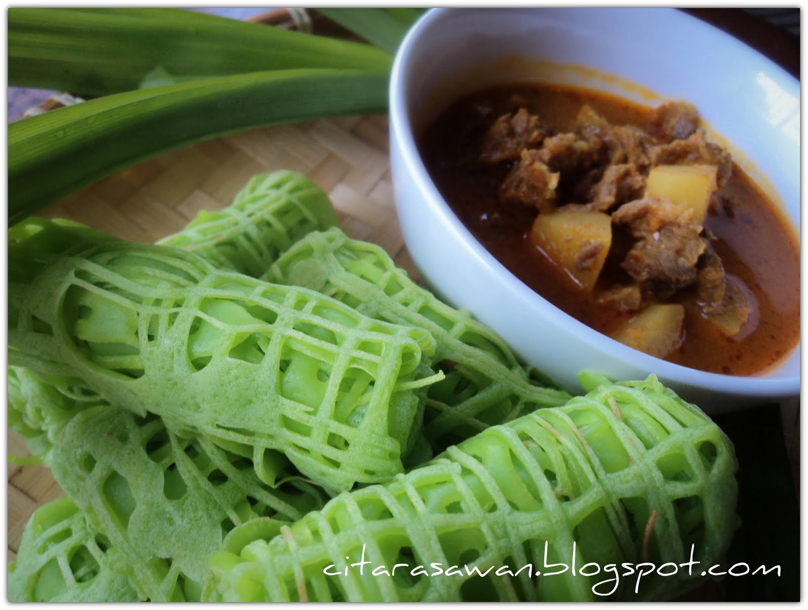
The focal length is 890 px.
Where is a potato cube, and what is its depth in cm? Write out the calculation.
Position in the image: (574, 242)
Endpoints: (539, 214), (603, 265)
Size in the image = sqrt((603 - 539)^2 + (265 - 214)^2) = 82 px
Real size ≈ 2.0 cm
Distance from the camera = focal length * real size / size in the image = 890 * 2.0 / 82 = 21.7 cm
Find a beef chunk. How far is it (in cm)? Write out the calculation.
Position in the image: (661, 246)
Endpoints: (646, 199), (675, 292)
Size in the image = sqrt((675 - 646)^2 + (292 - 199)^2) = 97 px
Real size ≈ 2.3 cm
Distance from the camera = focal length * real size / size in the image = 890 * 2.3 / 97 = 21.1 cm
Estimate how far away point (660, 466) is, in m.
0.17
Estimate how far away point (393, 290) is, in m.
0.20
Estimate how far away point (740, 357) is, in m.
0.21
